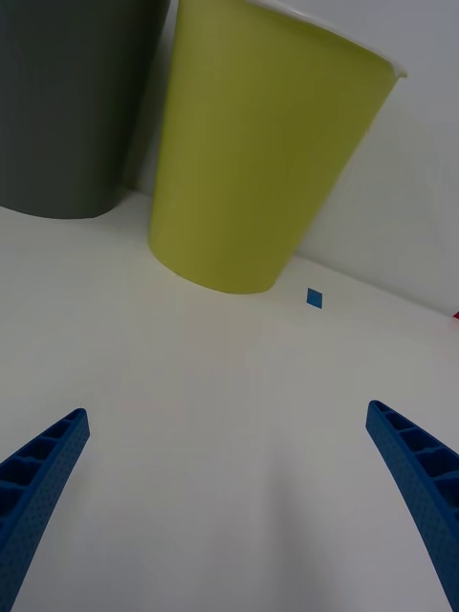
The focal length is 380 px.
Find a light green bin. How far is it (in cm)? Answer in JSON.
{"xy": [259, 154], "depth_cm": 29.9}
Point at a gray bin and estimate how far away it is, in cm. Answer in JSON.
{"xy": [67, 106], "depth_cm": 32.3}
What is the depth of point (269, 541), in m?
0.198
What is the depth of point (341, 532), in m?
0.216
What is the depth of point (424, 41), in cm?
37.1
